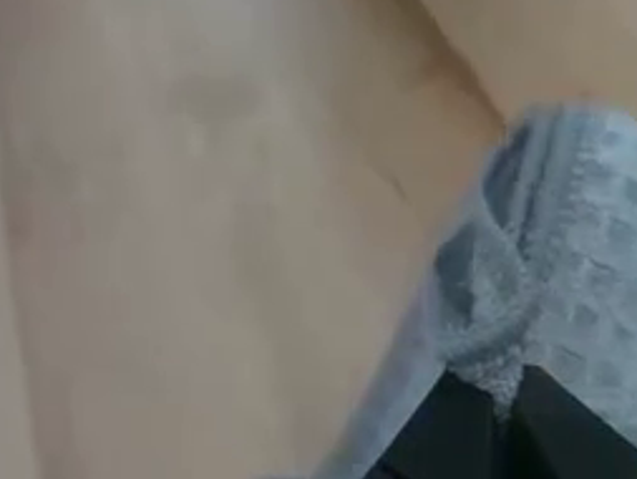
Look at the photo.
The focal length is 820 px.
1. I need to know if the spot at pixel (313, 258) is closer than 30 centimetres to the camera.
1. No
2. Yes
2
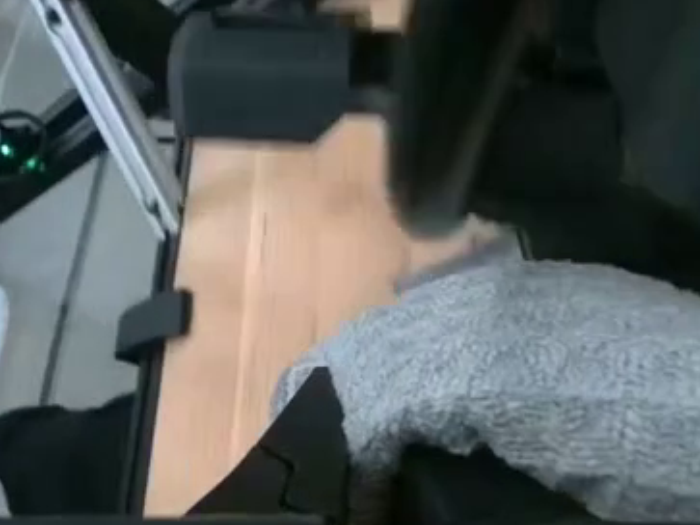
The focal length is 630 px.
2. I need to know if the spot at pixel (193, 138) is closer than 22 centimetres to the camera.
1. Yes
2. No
1
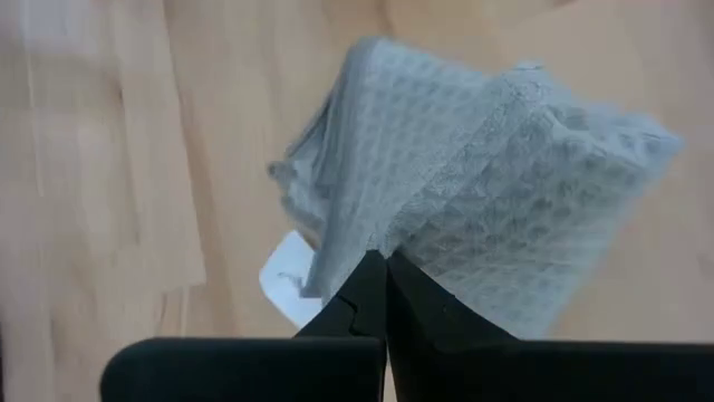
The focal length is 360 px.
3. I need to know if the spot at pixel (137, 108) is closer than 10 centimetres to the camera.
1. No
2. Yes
1
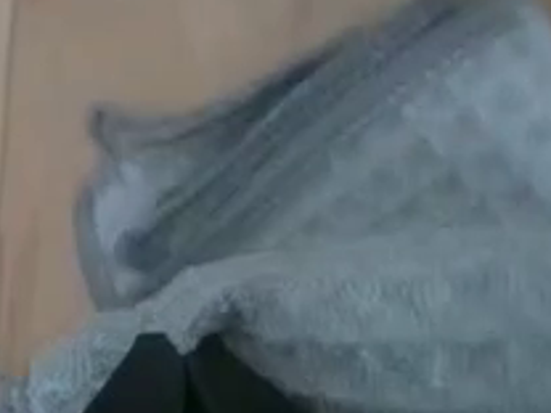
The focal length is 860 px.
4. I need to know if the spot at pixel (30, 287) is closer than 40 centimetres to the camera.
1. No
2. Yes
2
